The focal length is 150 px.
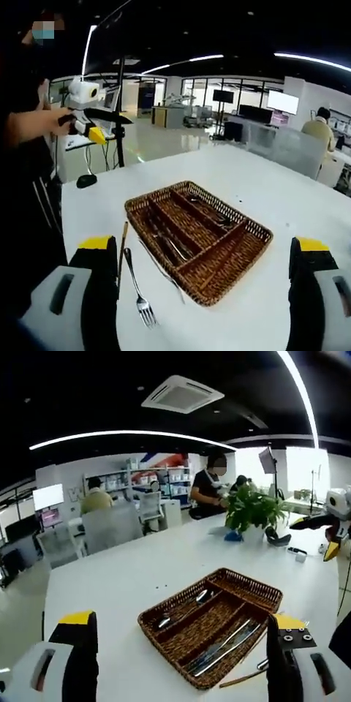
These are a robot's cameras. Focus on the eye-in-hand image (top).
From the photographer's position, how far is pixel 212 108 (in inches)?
221.44

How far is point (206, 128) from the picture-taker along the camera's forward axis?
5763 mm

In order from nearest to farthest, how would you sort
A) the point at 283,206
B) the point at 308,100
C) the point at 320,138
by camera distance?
1. the point at 283,206
2. the point at 320,138
3. the point at 308,100

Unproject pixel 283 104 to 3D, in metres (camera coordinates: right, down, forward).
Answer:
(2.021, -1.391, 2.190)

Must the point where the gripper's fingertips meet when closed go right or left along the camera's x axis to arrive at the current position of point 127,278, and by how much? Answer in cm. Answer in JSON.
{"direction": "left", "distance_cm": 14.8}

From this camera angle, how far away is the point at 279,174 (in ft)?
2.416

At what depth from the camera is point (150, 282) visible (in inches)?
10.69

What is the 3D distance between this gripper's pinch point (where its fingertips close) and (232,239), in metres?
0.293

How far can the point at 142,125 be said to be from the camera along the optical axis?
5769 millimetres

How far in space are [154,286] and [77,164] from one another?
3064 mm

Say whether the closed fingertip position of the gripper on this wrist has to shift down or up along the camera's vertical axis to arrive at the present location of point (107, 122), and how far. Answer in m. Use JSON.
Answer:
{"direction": "up", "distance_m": 0.327}

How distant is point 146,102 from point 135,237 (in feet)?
22.782

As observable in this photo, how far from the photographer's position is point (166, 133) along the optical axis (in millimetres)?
4918

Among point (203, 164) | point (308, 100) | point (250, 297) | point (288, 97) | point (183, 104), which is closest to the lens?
point (250, 297)

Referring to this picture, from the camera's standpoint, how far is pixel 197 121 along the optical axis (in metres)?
5.780

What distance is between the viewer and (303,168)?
847 millimetres

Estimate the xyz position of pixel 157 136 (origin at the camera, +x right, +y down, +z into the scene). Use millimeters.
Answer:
(-587, -1178, 4569)

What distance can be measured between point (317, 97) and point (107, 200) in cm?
542.0

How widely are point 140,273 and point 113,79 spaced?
286.82 inches

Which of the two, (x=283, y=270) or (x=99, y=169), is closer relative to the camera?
(x=283, y=270)

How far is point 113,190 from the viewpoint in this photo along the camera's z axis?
0.575 metres

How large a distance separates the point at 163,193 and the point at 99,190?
0.897 ft

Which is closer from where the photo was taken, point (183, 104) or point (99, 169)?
point (99, 169)

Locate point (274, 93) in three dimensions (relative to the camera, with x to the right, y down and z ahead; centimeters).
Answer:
(186.1, -162.1, 221.9)

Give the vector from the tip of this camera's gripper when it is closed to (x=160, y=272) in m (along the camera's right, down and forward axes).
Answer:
(-0.075, 0.166, 0.172)

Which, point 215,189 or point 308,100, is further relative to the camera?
point 308,100

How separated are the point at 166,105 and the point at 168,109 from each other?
30.58 inches
